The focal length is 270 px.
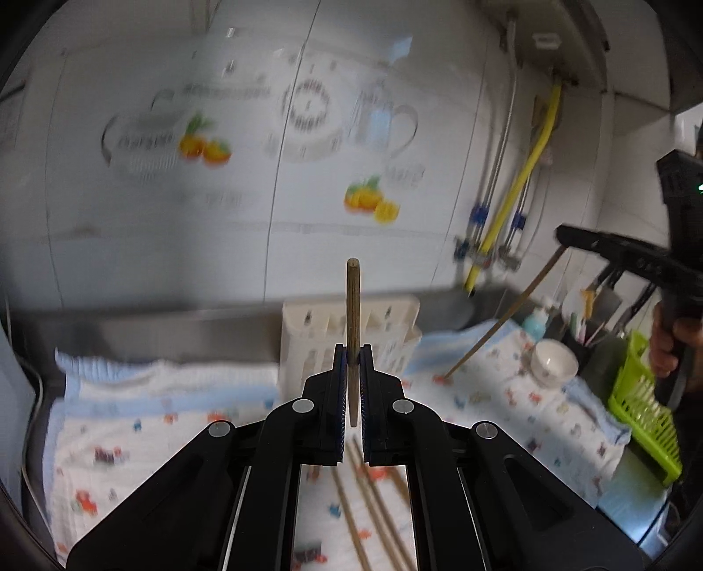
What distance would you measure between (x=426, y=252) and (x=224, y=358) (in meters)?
0.39

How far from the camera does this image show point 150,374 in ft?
0.93

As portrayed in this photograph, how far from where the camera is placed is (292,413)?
0.227 feet

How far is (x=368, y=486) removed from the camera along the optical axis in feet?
0.84

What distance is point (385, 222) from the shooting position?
0.42 meters

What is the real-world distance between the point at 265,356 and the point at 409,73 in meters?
0.48

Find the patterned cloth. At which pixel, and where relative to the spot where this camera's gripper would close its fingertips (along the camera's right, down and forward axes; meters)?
(154, 421), offset (-0.262, 0.146, 0.118)

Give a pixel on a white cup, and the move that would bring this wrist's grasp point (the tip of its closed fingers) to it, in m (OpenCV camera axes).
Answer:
(553, 362), offset (0.481, 0.153, 0.372)

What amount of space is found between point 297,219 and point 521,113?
56.4 centimetres

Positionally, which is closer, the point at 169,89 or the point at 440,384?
the point at 169,89

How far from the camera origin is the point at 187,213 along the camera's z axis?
27.2 cm

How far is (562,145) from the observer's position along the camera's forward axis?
48.2 centimetres

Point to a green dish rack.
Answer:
[646, 417]

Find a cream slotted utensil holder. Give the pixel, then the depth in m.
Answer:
[315,337], 0.288 m

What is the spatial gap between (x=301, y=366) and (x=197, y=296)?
6.77 inches

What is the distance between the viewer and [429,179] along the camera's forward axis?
418 mm

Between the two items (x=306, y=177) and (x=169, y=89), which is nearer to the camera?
(x=169, y=89)

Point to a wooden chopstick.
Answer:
(352, 307)

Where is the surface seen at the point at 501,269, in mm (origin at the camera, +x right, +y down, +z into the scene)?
(404, -42, 665)

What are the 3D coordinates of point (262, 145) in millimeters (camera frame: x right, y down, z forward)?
(-108, -165, 280)

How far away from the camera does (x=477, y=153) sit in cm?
43.9

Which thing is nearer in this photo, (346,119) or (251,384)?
(346,119)
